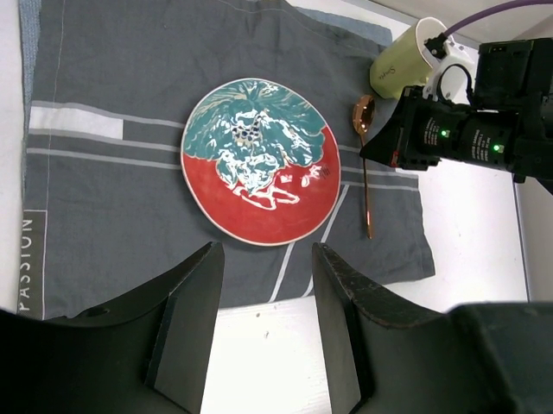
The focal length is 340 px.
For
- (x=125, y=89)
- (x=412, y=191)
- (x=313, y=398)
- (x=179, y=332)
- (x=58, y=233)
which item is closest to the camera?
(x=179, y=332)

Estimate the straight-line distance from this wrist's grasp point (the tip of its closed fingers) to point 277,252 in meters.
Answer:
0.290

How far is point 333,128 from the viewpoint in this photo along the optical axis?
19.35 inches

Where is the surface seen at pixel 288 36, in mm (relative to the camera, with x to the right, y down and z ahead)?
(13, -244, 467)

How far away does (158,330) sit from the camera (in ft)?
0.235

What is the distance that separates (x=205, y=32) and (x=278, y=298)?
1.148 feet

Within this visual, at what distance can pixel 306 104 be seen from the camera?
1.520 feet

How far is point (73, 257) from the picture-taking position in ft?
1.110

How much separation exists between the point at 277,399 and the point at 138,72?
42.6cm

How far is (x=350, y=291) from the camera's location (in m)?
0.088

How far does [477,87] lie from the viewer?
325 mm

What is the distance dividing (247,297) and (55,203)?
22.9cm

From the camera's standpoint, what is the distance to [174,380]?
0.267 ft

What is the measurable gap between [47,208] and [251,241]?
21.4 centimetres

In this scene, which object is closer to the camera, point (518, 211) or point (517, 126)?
point (517, 126)

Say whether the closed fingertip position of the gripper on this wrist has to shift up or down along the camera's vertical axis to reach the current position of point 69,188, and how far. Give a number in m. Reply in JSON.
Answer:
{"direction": "up", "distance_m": 0.040}

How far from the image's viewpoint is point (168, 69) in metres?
0.402

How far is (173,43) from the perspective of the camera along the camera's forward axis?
40.8 cm

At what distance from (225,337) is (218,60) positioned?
34.3 cm

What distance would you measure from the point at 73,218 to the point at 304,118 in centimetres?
30.7

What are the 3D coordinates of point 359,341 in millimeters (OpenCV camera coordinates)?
(16, 25, 65)

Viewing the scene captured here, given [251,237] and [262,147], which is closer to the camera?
[251,237]

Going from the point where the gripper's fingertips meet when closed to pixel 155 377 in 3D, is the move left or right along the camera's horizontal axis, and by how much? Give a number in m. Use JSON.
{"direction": "left", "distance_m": 0.020}

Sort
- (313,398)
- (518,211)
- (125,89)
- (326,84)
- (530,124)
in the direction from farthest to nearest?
(518,211) > (326,84) > (313,398) > (125,89) > (530,124)

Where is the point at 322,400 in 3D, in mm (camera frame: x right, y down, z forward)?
(57, 248, 439)

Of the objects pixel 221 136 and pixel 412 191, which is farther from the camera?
pixel 412 191

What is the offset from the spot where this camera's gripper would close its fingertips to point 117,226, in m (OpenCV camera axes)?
(-0.167, -0.001, 0.209)
